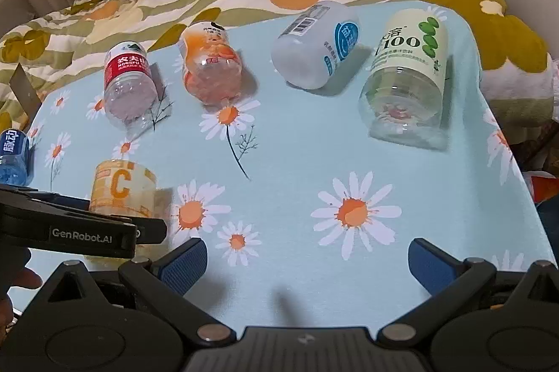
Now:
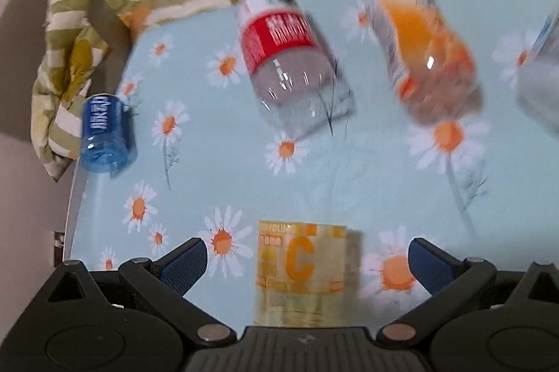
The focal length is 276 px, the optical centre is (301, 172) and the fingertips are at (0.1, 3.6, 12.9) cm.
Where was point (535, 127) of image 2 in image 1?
[298, 94]
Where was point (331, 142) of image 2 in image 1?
[153, 136]
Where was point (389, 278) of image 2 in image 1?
[183, 219]
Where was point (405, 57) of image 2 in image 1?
[186, 63]
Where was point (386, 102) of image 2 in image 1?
[190, 105]
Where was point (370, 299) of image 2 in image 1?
[171, 238]
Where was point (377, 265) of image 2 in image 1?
[175, 211]
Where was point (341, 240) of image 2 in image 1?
[151, 181]
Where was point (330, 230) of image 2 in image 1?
[143, 170]
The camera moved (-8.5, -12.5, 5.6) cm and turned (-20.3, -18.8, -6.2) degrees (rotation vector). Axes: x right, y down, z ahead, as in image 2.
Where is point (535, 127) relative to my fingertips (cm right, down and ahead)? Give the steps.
In image 1: (298, 94)
Lens distortion: significant, but it mostly cancels in the depth
Without the rotation = (298, 94) rotated by (20.3, 18.8, 6.2) degrees = (419, -34)
Parallax in y = -34 - 127 = -161 px
Pixels from centre = -34 - 172 = -206 px
Depth = (focal length × move down - pixels from centre × move ahead) / parallax = (276 × (-12.5) - (-206) × 5.6) / (-161) = (-3450 - (-1153.6)) / (-161) = -2296.4 / (-161) = 14.3 cm
Right of the camera ≈ 16.8 cm
Down from the camera ≈ -3.2 cm
Offset = (right, down, depth) - fingertips = (16.8, -3.2, 14.3) - (0.1, 3.6, 12.9) = (16.7, -6.8, 1.4) cm
Would closing now pinch that exact spot? no
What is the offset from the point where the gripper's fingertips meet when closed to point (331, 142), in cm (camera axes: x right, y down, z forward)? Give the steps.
In image 1: (153, 136)
Lens distortion: significant, but it mostly cancels in the depth
Without the rotation = (153, 136) rotated by (20.3, 18.8, 6.2) degrees = (255, 25)
Parallax in y = 25 - 142 = -117 px
Pixels from centre = 25 - 172 = -147 px
Depth = (focal length × move down - pixels from centre × move ahead) / parallax = (276 × (-12.5) - (-147) × 5.6) / (-117) = (-3450 - (-823.2)) / (-117) = -2626.8 / (-117) = 22.5 cm
Right of the camera = (x - centre x) × depth / focal length = (331 - 301) × 22.5 / 276 = 2.4 cm
Down from the camera = (y - centre y) × depth / focal length = (142 - 172) × 22.5 / 276 = -2.4 cm
Offset = (right, down, depth) - fingertips = (2.4, -2.4, 22.5) - (0.1, 3.6, 12.9) = (2.3, -6.0, 9.6) cm
Would closing now pinch that exact spot? no
